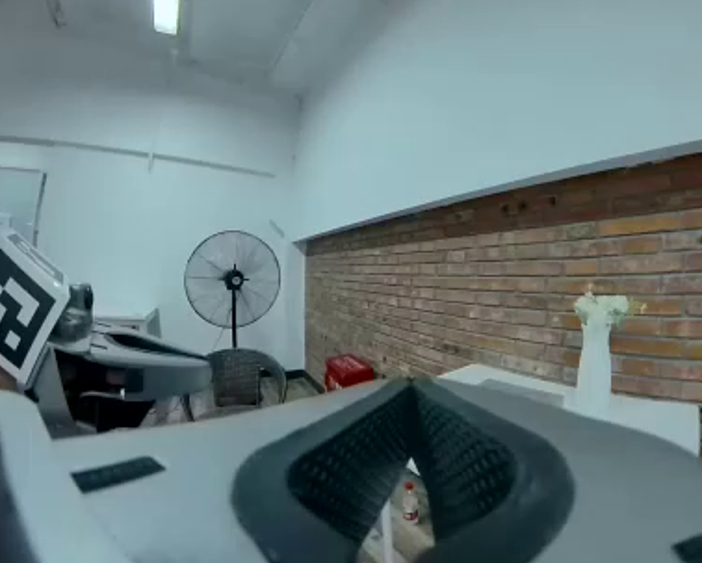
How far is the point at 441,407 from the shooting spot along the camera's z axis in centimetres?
9.5

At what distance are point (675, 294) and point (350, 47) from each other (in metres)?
2.546

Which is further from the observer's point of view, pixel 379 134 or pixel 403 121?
pixel 379 134

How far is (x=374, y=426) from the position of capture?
97 millimetres

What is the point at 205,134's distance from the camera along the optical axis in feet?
8.234

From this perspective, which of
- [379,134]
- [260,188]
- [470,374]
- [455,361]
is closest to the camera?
[470,374]

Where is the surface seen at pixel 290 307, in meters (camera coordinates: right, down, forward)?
(-0.595, 0.260, 2.852)

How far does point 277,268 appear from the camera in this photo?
2357 millimetres

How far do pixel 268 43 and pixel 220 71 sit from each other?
2.523ft

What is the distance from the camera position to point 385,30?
4.458 feet

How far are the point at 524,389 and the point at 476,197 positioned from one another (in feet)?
2.414

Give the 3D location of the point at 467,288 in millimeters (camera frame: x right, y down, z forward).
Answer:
(466, 41, 1080)

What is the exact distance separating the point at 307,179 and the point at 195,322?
1658 mm

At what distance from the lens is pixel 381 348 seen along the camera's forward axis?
1645 millimetres

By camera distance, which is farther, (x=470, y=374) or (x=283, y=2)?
(x=283, y=2)

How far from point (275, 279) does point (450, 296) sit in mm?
1588

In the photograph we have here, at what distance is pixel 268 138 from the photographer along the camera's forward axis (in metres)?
2.749

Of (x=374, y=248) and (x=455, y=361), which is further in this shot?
(x=374, y=248)

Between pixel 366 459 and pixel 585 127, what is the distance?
0.859 meters

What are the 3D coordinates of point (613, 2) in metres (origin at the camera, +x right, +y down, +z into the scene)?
(0.690, -0.760, 0.312)

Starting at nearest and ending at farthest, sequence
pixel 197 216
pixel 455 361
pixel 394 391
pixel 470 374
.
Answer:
pixel 394 391, pixel 470 374, pixel 455 361, pixel 197 216

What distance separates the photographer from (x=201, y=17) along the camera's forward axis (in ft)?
5.527

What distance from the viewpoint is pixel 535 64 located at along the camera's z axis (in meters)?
0.584
